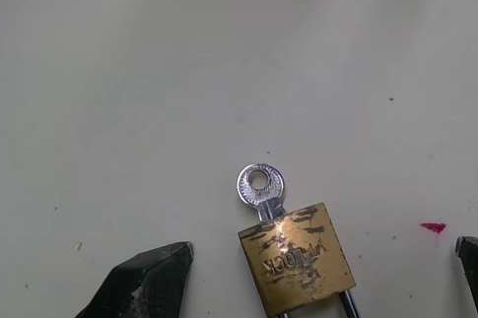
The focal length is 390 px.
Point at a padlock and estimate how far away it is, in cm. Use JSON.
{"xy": [297, 261], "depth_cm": 9.8}
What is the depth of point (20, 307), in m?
0.10
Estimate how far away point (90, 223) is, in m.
0.11
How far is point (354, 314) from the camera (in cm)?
10.2
